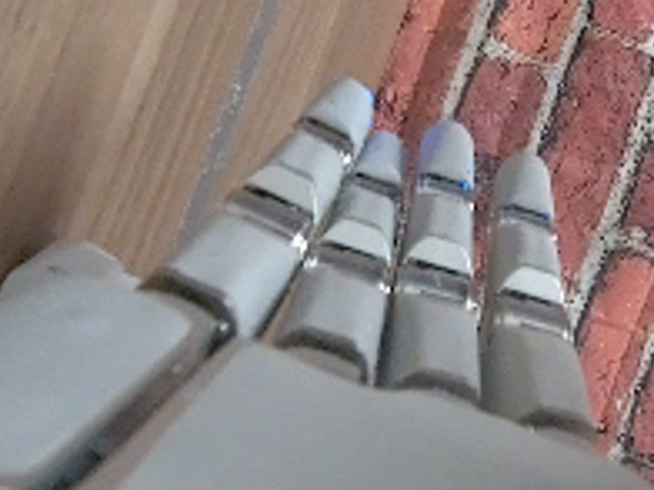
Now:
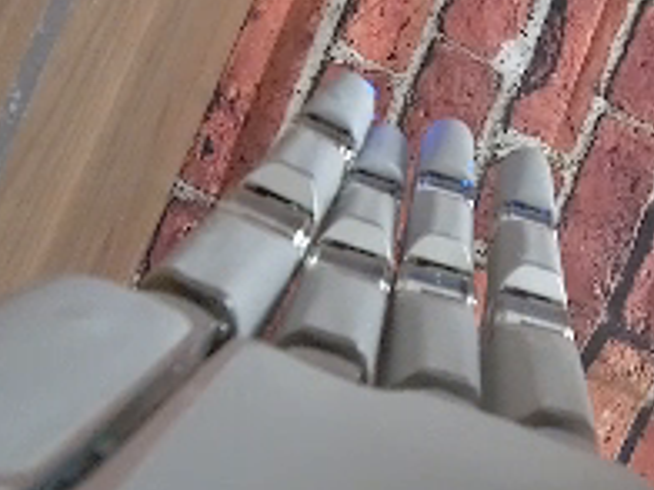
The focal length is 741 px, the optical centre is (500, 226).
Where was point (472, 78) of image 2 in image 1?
[623, 64]
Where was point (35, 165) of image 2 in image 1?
[246, 156]
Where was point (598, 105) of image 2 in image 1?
out of view
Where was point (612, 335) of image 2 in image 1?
out of view
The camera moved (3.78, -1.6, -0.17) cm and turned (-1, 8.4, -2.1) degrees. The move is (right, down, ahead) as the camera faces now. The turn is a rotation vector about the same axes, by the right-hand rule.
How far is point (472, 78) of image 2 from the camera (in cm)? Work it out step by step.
Same point in image 1: (623, 64)
Lens distortion: small, but non-square pixels can throw off triangulation
Depth by eye ≈ 57.3 cm
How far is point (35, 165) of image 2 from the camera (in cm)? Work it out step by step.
Same point in image 1: (246, 156)
Lens distortion: small
Corrected for the turn = (246, 156) rotated by (1, -8.4, 2.1) degrees = (120, 126)
Shift in x = 120 − 35 = 85 px
Pixels from centre = 120 − 500 = -380 px
Depth = (focal length × move right − pixels from centre × move ahead) ÷ shift = (741 × 3.78 − (-380) × (-0.17)) ÷ 85 = (2800.98 − 64.6) ÷ 85 = 2736.38 ÷ 85 = 32.2 cm
